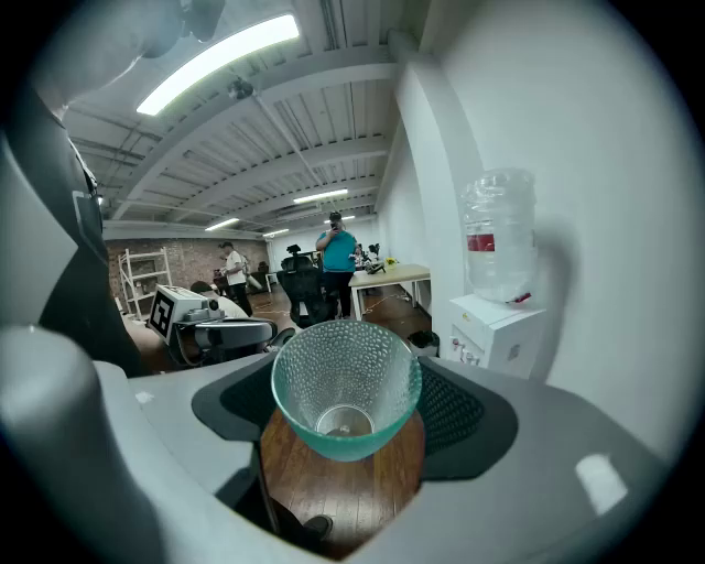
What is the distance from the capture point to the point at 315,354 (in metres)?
0.093

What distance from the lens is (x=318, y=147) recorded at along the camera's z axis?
255.2 centimetres

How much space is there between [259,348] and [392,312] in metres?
2.650

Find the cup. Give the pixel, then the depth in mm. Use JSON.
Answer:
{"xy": [345, 391], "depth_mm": 98}

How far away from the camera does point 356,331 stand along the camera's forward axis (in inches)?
3.85

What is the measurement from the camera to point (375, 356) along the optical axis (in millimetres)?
96

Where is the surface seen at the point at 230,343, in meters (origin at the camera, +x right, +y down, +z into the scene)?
(-0.130, 0.069, 0.148)

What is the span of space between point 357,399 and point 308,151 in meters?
3.539

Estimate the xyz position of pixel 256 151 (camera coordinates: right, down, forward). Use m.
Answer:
(-1.672, -2.192, 2.226)

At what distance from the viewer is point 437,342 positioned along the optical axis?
1.332m

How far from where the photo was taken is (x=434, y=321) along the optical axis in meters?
1.435

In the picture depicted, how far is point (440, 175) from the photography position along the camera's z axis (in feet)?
3.170

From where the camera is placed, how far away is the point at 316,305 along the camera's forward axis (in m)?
2.009

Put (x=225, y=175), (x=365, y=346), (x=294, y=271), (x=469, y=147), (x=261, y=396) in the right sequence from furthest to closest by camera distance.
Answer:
(x=225, y=175), (x=294, y=271), (x=469, y=147), (x=365, y=346), (x=261, y=396)

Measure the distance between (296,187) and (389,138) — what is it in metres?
2.525

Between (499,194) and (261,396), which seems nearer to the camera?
(261,396)

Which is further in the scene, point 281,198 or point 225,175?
point 281,198

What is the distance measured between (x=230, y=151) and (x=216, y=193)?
3.846 ft
